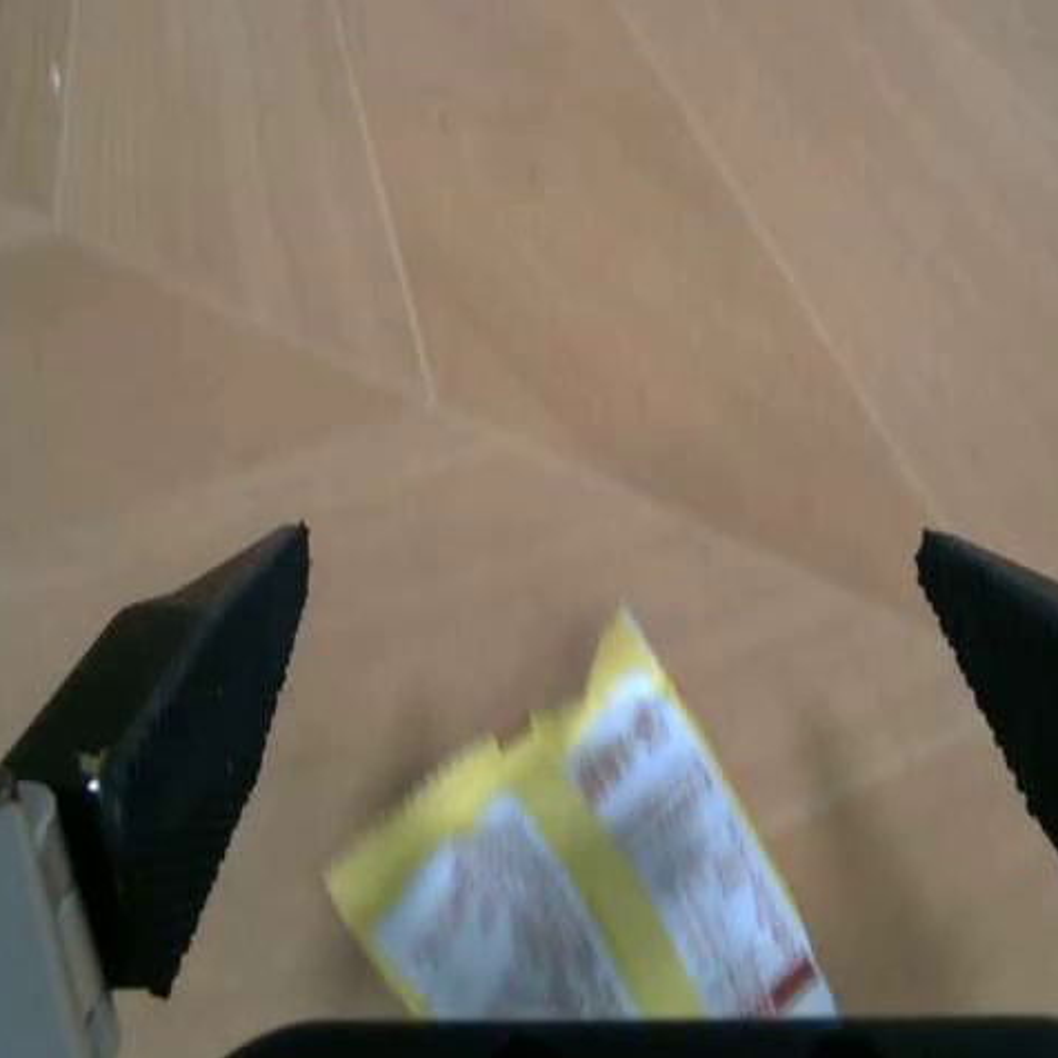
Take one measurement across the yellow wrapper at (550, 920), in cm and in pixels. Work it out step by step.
Actual span ≈ 8.4 cm
Edges: (410, 1008), (739, 804)
Span in the image = √((739 - 410)² + (1008 - 804)²) = 387 px
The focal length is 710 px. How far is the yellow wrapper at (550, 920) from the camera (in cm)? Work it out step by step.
Distance from the camera = focal length · actual span / span in the image = 710 · 8.4 / 387 = 15.4 cm
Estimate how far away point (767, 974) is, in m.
0.15
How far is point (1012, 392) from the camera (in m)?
0.23
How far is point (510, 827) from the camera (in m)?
0.17
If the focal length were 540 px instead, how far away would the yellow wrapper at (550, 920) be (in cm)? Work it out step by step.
Distance from the camera = focal length · actual span / span in the image = 540 · 8.4 / 387 = 11.7 cm
